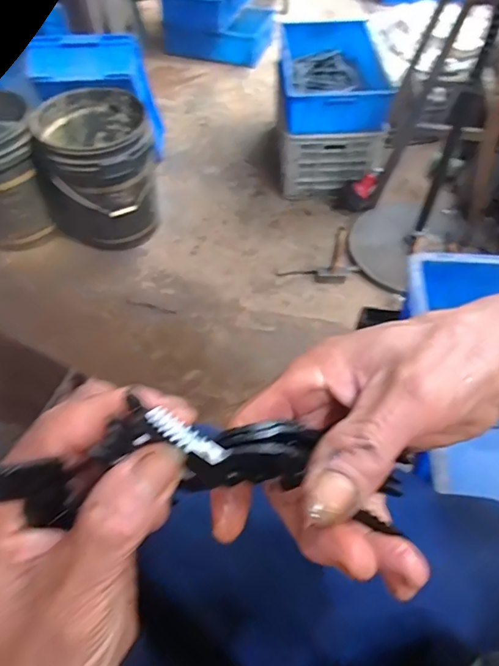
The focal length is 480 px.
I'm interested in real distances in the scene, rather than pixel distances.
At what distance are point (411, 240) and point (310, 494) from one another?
173.9 cm

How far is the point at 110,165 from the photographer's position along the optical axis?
5.054ft

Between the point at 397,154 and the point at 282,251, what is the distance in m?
0.74

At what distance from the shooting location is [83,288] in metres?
1.67

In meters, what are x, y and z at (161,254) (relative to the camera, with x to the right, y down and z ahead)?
(-0.326, -0.288, 1.779)

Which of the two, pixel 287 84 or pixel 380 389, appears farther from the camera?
pixel 287 84

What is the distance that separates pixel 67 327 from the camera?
5.287ft

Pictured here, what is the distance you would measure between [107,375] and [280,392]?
1.36 m

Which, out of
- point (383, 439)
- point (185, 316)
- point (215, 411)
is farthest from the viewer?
point (185, 316)

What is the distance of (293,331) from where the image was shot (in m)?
1.52

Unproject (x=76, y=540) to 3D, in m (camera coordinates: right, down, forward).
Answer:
(-0.055, 0.065, 0.152)

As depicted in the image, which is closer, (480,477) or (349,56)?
(480,477)

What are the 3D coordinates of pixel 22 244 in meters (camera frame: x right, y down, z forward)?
(-0.776, -0.303, 1.651)

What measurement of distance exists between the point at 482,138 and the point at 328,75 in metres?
0.70

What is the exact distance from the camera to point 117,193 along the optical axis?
1606 mm

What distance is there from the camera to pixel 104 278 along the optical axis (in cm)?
171.1

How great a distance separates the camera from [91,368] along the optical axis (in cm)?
150.1

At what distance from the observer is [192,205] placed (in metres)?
1.91

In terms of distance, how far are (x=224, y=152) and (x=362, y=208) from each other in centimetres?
68.6

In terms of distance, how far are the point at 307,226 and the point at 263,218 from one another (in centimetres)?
25.8

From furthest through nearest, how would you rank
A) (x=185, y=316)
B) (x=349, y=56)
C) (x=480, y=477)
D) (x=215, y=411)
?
(x=349, y=56) → (x=185, y=316) → (x=215, y=411) → (x=480, y=477)

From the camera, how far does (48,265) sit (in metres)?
1.65

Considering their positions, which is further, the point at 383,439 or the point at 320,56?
the point at 320,56
